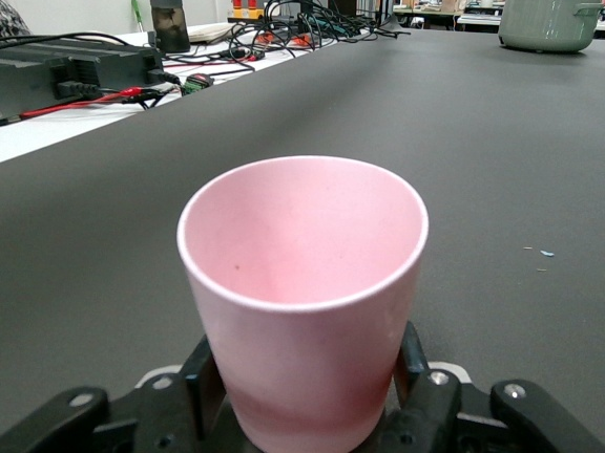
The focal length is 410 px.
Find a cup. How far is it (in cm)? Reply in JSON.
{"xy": [299, 247], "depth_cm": 15.5}
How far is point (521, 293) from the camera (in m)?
0.21
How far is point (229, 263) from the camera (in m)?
0.14
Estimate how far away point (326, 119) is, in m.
0.48
